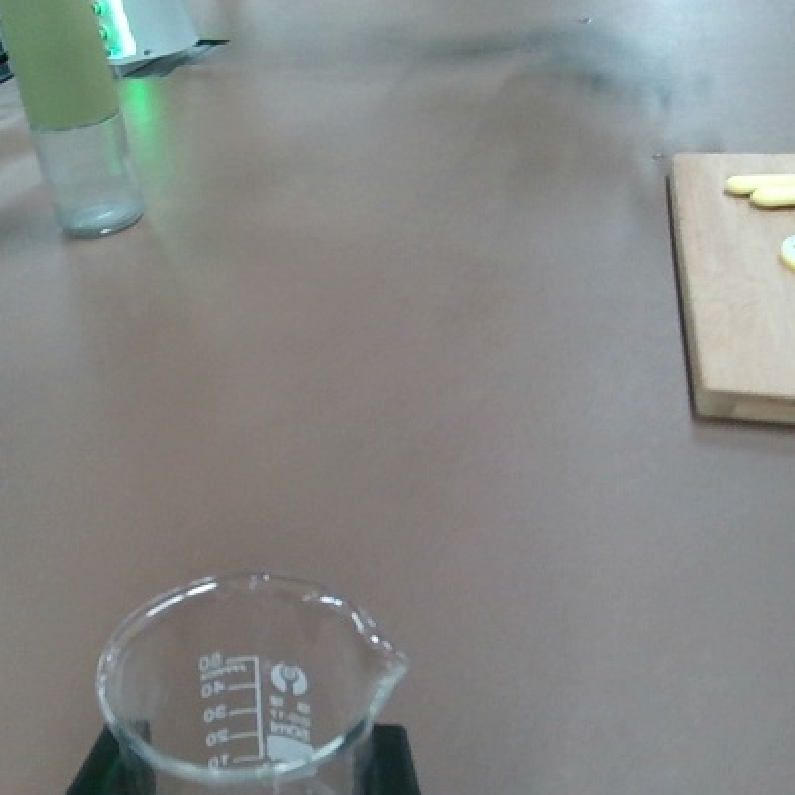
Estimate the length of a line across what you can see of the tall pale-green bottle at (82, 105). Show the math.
True size ≈ 6.6 cm
Endpoints: (29, 120), (115, 96)
Apparent size = √((115 − 29)² + (120 − 96)²) = 89 px
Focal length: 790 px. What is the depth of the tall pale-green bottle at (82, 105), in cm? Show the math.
Distance = focal length × true size ÷ apparent size = 790 × 6.6 ÷ 89 = 58.6 cm
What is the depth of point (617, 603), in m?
0.302
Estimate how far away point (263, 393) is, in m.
0.433
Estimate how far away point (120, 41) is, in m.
1.016
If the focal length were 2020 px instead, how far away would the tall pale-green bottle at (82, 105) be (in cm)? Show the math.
Distance = focal length × true size ÷ apparent size = 2020 × 6.6 ÷ 89 = 149.8 cm
